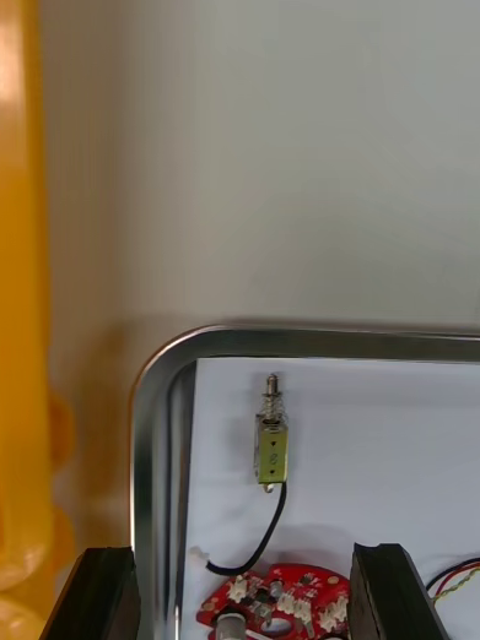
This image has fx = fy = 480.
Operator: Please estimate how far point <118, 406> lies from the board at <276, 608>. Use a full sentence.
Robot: Going straight from point <118, 406> to the board at <276, 608> covers 14.3 cm.
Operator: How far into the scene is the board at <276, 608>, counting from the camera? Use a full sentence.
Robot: The camera sees the board at <276, 608> at a depth of 25.6 cm.
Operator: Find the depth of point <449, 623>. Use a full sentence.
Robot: Looking through the camera, point <449, 623> is about 28.6 cm away.
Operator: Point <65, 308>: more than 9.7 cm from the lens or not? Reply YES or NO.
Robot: YES
